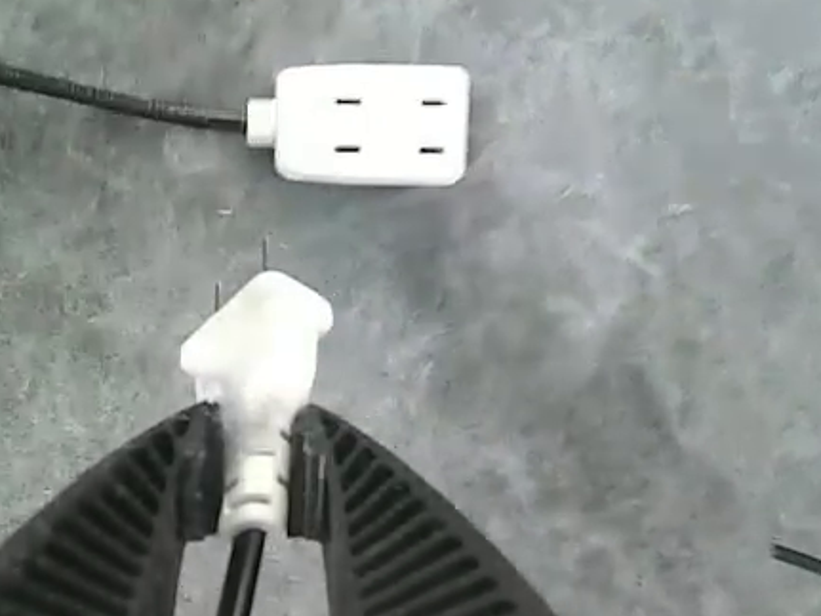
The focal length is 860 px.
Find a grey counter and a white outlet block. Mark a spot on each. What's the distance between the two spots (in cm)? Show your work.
Grey counter: at (646, 334), depth ≈ 25.8 cm
White outlet block: at (370, 124), depth ≈ 22.2 cm
Difference across the image ≈ 10.1 cm
Depth difference = 25.8 - 22.2 = 3.6 cm
Total distance = √(difference across the image² + depth difference²) = √(10.1² + 3.6²) = 10.7 cm
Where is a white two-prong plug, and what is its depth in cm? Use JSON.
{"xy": [260, 338], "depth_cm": 13.0}
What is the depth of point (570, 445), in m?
0.256
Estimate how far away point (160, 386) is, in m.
0.237
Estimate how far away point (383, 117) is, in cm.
22.2
